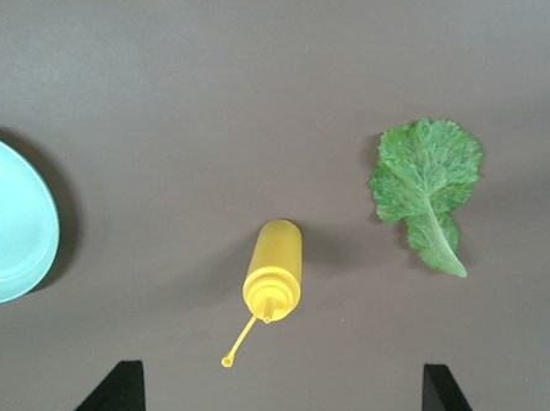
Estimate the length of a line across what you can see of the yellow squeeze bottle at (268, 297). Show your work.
True size ≈ 4.6 cm
Edge pixels: (243, 290), (297, 305)
Size in pixels = √((297 − 243)² + (305 − 290)²) = 56 px
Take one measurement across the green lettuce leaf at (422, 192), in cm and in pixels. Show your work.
True size ≈ 13.8 cm
Edge pixels: (415, 249), (433, 119)
Size in pixels = √((433 − 415)² + (249 − 119)²) = 131 px
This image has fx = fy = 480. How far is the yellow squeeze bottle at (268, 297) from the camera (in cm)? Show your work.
Distance from the camera = focal length × true size / size in pixels = 480 × 4.6 / 56 = 39.4 cm
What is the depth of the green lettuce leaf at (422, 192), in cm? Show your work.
Distance from the camera = focal length × true size / size in pixels = 480 × 13.8 / 131 = 50.6 cm
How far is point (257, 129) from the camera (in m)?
0.492
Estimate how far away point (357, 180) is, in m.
0.509
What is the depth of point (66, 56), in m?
0.470
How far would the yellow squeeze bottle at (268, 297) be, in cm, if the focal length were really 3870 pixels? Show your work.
Distance from the camera = focal length × true size / size in pixels = 3870 × 4.6 / 56 = 317.9 cm
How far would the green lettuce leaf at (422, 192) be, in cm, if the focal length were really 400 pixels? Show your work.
Distance from the camera = focal length × true size / size in pixels = 400 × 13.8 / 131 = 42.1 cm
